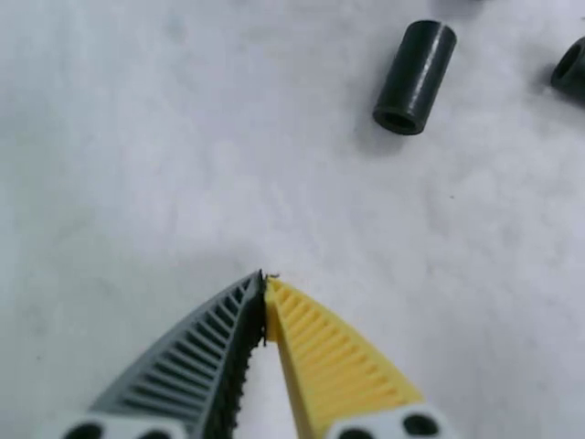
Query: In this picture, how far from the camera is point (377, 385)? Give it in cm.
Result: 8.8 cm
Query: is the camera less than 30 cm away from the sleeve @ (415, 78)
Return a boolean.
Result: true
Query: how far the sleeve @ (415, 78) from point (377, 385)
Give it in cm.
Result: 9.5 cm
